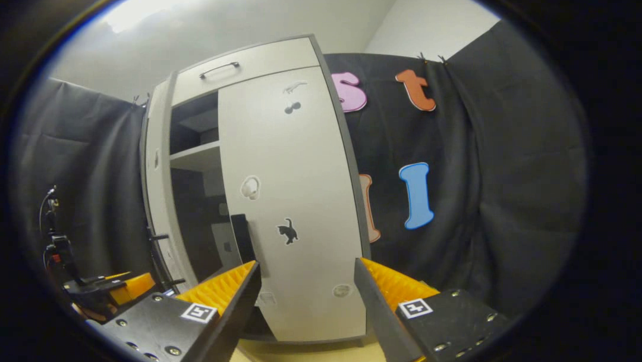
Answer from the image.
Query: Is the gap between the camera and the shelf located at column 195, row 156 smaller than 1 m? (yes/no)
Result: Yes
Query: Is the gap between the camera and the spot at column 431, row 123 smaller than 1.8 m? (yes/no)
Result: Yes
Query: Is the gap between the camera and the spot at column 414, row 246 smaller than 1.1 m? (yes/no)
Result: Yes
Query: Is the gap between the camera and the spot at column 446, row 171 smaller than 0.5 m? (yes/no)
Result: No
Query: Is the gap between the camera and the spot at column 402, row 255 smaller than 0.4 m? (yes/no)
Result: No
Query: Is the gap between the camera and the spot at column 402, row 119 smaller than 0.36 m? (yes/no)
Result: No
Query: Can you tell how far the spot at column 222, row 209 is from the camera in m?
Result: 0.671 m
